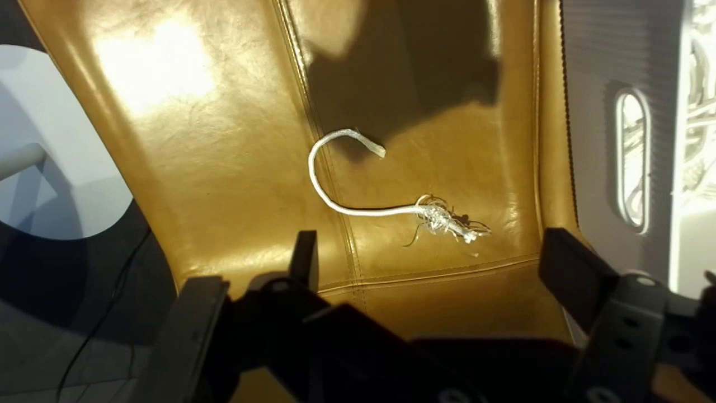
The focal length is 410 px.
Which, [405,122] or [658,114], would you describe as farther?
[405,122]

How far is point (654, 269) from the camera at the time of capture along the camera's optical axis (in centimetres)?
29.0

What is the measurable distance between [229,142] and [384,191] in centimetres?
17.0

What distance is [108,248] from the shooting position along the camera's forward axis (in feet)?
4.369

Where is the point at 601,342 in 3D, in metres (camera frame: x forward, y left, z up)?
(0.085, -0.051, -0.029)

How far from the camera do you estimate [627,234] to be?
1.051 feet

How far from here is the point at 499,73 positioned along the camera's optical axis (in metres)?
0.382

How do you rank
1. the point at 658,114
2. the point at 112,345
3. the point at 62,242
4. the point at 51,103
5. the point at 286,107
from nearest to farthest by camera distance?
the point at 658,114 → the point at 286,107 → the point at 51,103 → the point at 62,242 → the point at 112,345

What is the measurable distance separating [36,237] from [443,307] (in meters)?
1.436

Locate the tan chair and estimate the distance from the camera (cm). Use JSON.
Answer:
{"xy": [235, 184], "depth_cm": 44.3}

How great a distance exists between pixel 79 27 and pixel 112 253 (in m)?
1.153

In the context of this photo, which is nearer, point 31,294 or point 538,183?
point 538,183

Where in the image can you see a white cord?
[363, 211]

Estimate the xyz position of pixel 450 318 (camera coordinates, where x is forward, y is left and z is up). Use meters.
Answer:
(0.419, -0.095, -0.120)

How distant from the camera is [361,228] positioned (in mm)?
461

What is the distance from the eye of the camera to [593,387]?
0.074 metres

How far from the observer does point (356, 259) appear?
1.536ft

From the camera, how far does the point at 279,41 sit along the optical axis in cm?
38.2

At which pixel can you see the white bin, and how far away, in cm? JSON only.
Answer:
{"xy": [596, 163], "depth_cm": 34.8}

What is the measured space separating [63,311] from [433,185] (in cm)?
156.0
